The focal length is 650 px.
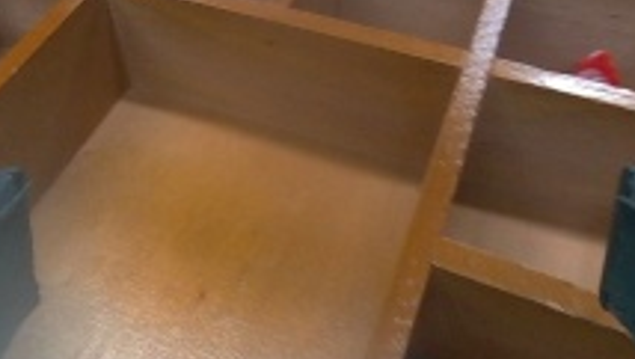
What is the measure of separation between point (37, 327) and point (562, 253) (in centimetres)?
15.9

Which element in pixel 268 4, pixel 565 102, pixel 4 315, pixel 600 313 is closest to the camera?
pixel 4 315

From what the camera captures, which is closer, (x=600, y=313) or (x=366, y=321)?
(x=600, y=313)

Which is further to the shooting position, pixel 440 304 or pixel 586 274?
pixel 586 274

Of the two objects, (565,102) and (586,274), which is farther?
(586,274)

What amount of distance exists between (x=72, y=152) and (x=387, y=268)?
0.379 ft

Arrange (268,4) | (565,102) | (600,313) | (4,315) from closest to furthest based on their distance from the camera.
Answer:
1. (4,315)
2. (600,313)
3. (565,102)
4. (268,4)

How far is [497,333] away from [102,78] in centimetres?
15.5

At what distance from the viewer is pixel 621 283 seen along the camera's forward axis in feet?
0.304

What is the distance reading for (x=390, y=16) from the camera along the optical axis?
0.254m

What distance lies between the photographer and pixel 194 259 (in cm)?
19.9

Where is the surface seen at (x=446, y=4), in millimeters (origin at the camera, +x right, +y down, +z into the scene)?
(47, -65, 242)

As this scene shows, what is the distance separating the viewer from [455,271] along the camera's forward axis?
0.144 metres

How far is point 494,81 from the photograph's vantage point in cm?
18.1

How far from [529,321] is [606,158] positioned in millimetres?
64

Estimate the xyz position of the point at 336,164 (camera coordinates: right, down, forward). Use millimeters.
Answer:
(6, -5, 222)

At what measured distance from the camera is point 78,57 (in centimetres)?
20.7

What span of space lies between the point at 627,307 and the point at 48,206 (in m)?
0.177

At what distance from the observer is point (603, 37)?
0.230m

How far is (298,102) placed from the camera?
0.706ft

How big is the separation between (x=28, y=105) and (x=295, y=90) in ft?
0.277

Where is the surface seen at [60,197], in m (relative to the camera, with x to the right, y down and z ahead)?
(-0.087, 0.006, 0.213)

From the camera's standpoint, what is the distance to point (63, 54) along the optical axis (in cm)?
20.0
